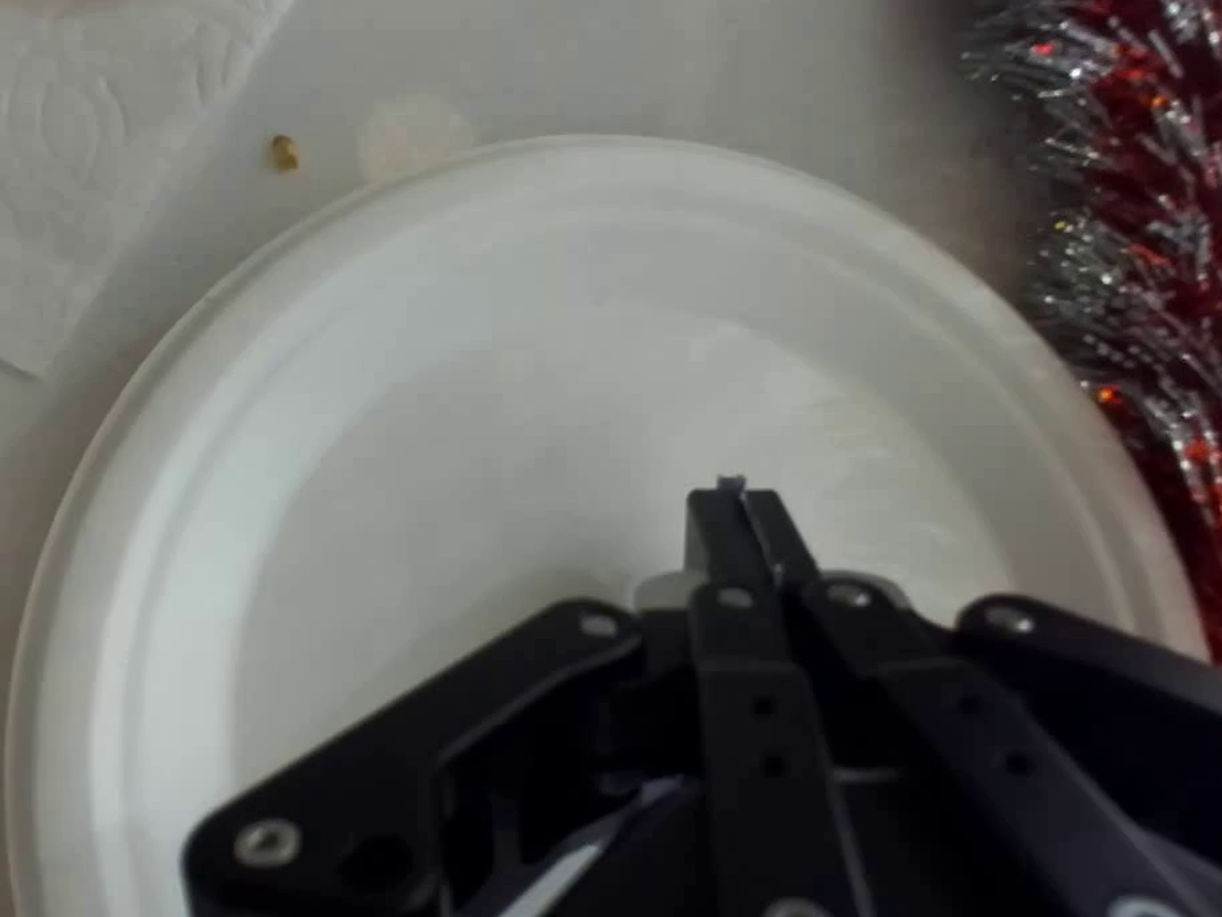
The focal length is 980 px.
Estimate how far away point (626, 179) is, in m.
0.20
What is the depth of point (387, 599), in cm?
18.5
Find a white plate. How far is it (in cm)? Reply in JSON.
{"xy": [594, 320], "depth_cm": 20.4}
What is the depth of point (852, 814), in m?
0.09
